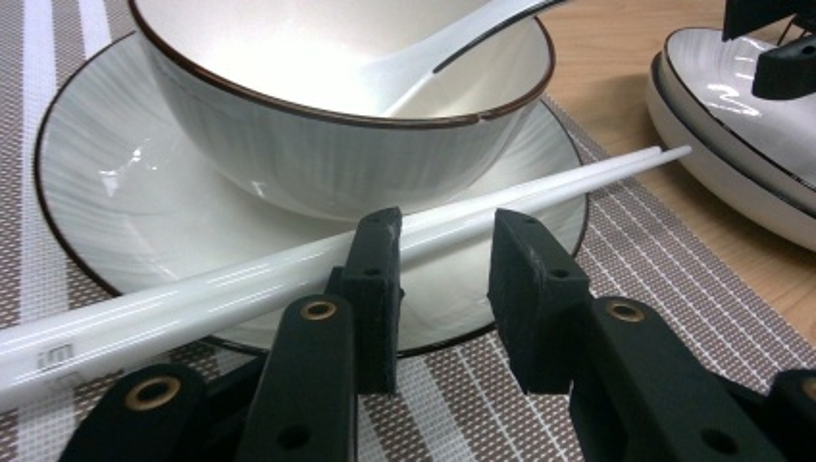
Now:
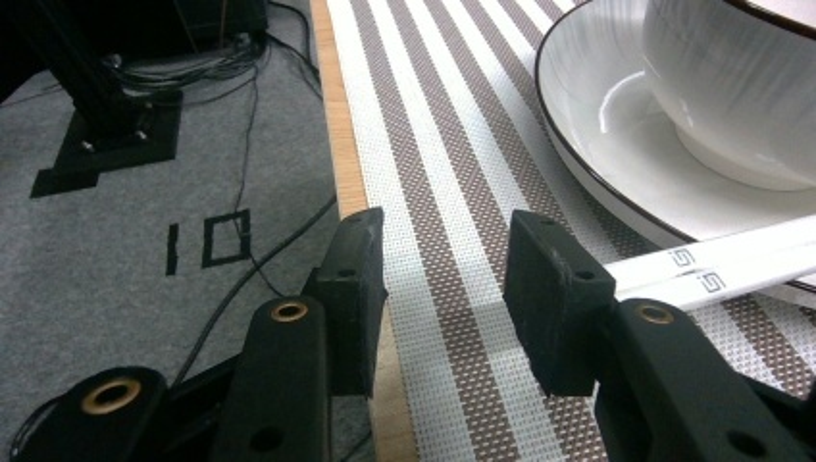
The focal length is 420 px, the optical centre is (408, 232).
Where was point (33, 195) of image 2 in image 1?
out of view
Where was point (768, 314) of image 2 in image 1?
hidden
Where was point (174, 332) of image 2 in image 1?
out of view
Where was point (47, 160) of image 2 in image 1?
out of view
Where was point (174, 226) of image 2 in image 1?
out of view
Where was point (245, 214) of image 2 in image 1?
out of view
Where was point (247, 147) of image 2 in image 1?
out of view
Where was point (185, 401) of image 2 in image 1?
on the gripper
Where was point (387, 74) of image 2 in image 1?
out of view
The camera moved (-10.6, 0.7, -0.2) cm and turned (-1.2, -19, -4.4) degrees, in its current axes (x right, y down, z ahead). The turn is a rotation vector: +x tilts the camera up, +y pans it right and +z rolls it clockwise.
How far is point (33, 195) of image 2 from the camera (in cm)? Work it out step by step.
In image 1: out of view, so can't triangulate
Estimated depth ≈ 105.2 cm
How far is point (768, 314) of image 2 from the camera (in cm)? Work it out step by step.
In image 1: hidden, so can't triangulate
Estimated depth ≈ 13.2 cm
